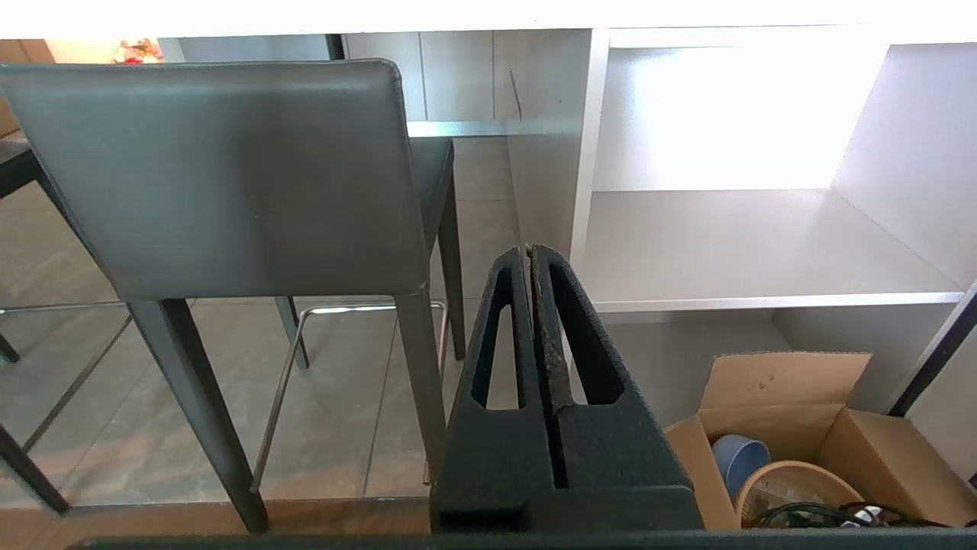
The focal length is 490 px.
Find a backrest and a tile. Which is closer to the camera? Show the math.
Backrest: at (225, 165), depth ≈ 48.5 cm
Tile: at (483, 176), depth ≈ 206.5 cm
Depths: 48.5 < 206.5
Answer: backrest
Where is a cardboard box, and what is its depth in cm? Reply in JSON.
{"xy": [775, 396], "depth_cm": 80.0}
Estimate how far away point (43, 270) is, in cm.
155.3
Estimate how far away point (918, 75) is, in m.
0.750
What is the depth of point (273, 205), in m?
0.513
